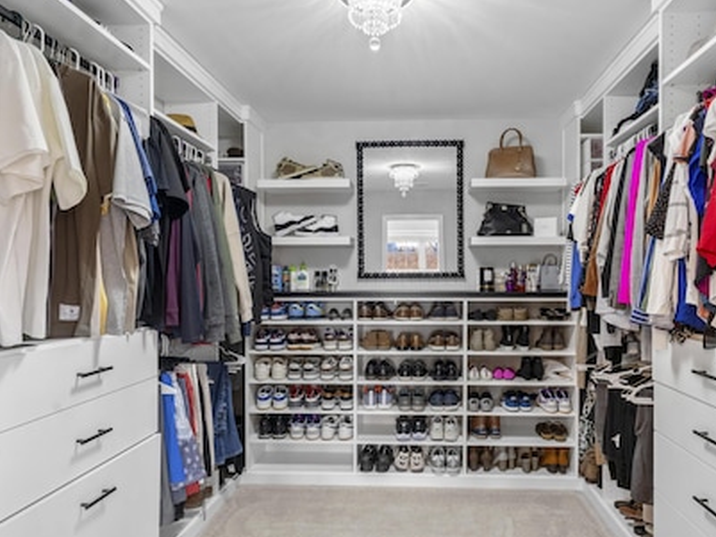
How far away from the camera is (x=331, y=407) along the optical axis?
10.1 feet

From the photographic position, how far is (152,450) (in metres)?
1.88

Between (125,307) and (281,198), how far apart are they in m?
1.98

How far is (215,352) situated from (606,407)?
186cm

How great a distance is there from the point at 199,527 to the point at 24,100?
2062 mm

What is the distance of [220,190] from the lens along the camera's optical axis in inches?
90.1

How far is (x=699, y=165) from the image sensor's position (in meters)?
1.25

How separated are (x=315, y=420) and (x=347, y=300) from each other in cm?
79

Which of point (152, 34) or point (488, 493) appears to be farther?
point (488, 493)

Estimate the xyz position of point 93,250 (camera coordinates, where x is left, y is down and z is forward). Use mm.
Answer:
(722, -49, 1444)

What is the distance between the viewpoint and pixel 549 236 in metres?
3.00

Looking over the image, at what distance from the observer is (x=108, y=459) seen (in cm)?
163

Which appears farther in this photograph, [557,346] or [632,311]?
[557,346]

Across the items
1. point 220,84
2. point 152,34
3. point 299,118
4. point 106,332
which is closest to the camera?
point 106,332

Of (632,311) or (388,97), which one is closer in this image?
(632,311)

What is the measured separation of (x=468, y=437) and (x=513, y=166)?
1.75 m

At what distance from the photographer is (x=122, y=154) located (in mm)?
1469

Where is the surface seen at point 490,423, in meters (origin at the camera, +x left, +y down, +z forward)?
(-0.85, 0.99, 2.98)

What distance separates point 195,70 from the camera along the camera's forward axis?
8.14 ft

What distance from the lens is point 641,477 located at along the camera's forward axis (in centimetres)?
182

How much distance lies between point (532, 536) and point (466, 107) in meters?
2.44

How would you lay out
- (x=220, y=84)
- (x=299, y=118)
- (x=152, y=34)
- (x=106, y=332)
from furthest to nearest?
(x=299, y=118)
(x=220, y=84)
(x=152, y=34)
(x=106, y=332)

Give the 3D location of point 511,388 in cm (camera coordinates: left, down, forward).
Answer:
(-100, 77, 301)
